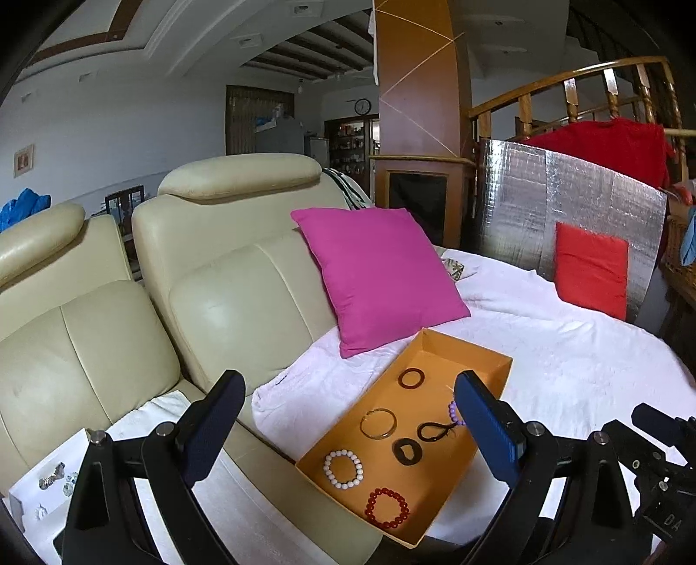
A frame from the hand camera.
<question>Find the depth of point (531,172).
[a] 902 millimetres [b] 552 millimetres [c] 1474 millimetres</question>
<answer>[a] 902 millimetres</answer>
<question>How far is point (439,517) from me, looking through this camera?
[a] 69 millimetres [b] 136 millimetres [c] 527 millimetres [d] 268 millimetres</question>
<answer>[d] 268 millimetres</answer>
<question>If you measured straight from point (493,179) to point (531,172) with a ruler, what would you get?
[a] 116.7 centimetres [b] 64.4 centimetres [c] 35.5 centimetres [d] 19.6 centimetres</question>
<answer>[d] 19.6 centimetres</answer>
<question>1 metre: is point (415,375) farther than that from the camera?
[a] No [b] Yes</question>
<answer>[a] No</answer>
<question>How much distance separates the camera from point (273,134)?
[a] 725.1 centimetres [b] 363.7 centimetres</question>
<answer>[b] 363.7 centimetres</answer>
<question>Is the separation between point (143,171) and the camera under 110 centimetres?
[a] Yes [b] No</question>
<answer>[b] No</answer>
